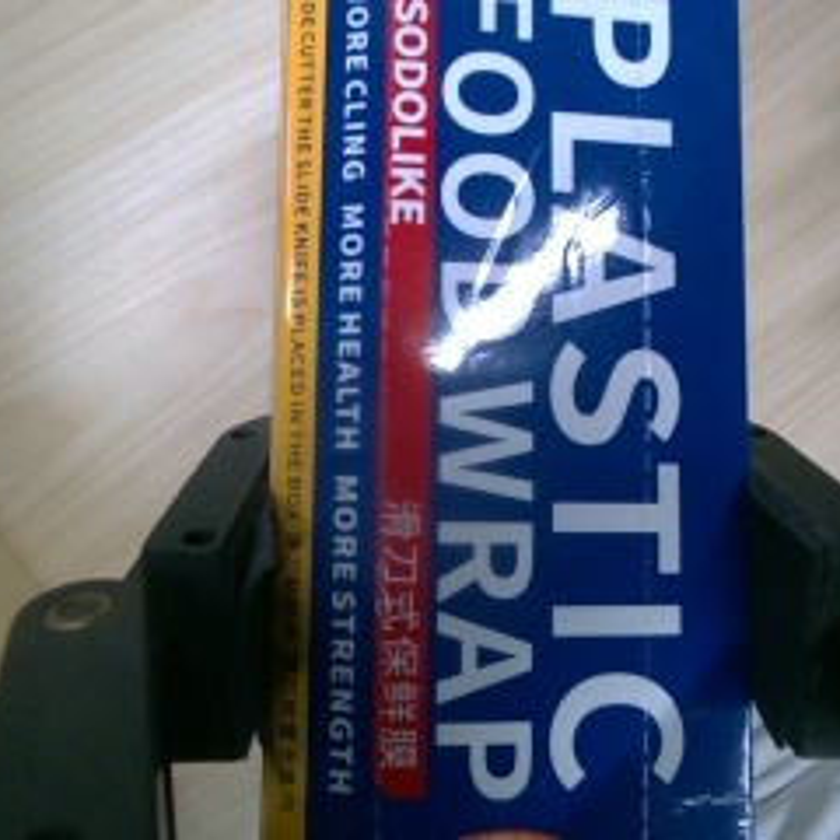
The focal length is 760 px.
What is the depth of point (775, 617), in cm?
8.0
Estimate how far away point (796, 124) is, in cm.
34.3
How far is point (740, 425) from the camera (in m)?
0.087
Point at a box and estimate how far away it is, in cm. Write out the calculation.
Location: (512, 411)
Edges: (274, 420), (743, 420)
Apparent span = 743 - 274 = 469 px
True span ~ 5.3 cm
Distance from the camera = focal length * true span / apparent span = 760 * 5.3 / 469 = 8.6 cm
